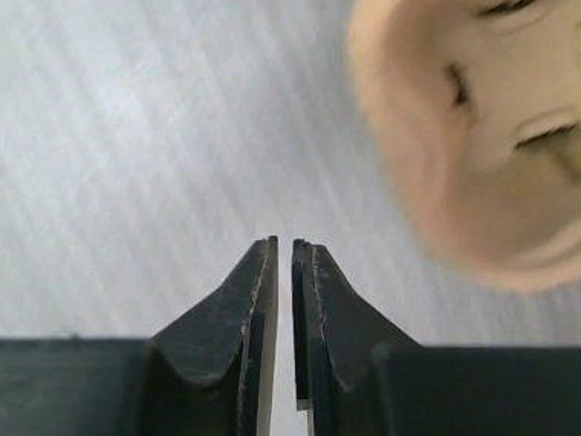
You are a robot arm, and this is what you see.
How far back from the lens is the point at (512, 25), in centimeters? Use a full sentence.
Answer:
From where the picture was taken, the point at (512, 25) is about 18.0 cm away.
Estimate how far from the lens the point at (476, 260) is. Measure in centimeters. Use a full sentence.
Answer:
Measured from the camera, the point at (476, 260) is 16.9 cm away.
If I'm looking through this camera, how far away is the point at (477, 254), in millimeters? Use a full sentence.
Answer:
In this image, the depth of the point at (477, 254) is roughly 169 mm.
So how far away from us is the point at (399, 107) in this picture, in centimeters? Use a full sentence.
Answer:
Measured from the camera, the point at (399, 107) is 15.7 cm away.
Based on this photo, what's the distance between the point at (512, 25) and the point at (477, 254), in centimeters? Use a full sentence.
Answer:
The distance from the point at (512, 25) to the point at (477, 254) is 7.2 cm.
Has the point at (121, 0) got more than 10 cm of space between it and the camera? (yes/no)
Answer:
yes
